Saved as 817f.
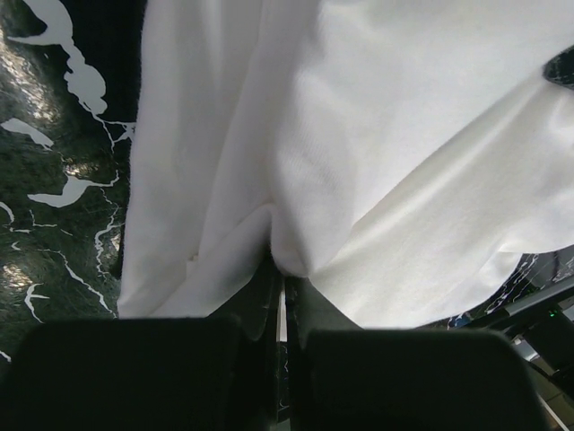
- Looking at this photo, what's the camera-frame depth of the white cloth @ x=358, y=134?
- The image puts the white cloth @ x=358, y=134 at a depth of 11.0 centimeters.
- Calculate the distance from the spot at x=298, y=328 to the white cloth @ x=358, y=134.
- The spot at x=298, y=328 and the white cloth @ x=358, y=134 sit about 6.5 centimeters from each other.
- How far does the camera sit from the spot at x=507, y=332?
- The image puts the spot at x=507, y=332 at a depth of 46.8 centimeters.
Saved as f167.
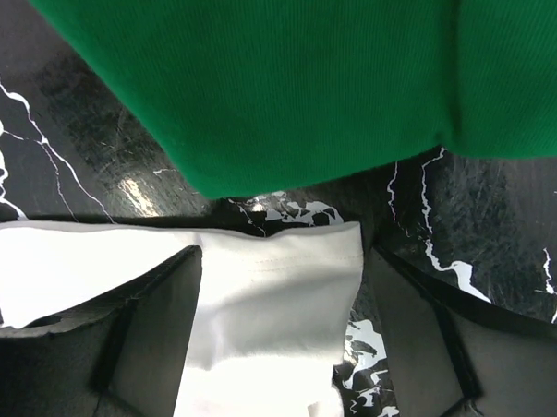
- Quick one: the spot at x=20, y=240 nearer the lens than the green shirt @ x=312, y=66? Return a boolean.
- False
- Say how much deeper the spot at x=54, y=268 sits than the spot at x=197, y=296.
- The spot at x=54, y=268 is farther from the camera than the spot at x=197, y=296 by 2.8 centimeters.
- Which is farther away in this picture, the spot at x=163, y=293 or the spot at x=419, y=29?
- Of the spot at x=163, y=293 and the spot at x=419, y=29, the one sitting further away is the spot at x=163, y=293.
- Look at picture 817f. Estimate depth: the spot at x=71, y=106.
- The z-distance from the camera to the spot at x=71, y=106 is 8.8 centimeters.
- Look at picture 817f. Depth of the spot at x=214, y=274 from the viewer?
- The distance from the camera to the spot at x=214, y=274 is 12.1 centimeters.
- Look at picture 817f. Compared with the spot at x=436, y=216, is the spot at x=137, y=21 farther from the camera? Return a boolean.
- False
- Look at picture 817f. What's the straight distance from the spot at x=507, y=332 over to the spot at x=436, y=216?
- Straight-line distance, the spot at x=507, y=332 to the spot at x=436, y=216: 42.7 centimeters.
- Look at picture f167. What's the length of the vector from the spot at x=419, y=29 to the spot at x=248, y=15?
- The estimated distance from the spot at x=248, y=15 to the spot at x=419, y=29 is 3.5 centimeters.
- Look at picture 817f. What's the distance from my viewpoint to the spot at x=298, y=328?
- From the lens, the spot at x=298, y=328 is about 7.3 centimeters away.
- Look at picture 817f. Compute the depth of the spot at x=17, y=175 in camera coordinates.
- The spot at x=17, y=175 lies at roughly 9.5 centimeters from the camera.
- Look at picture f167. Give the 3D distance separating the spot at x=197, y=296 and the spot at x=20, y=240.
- distance from the spot at x=197, y=296 to the spot at x=20, y=240 is roughly 9.2 centimeters
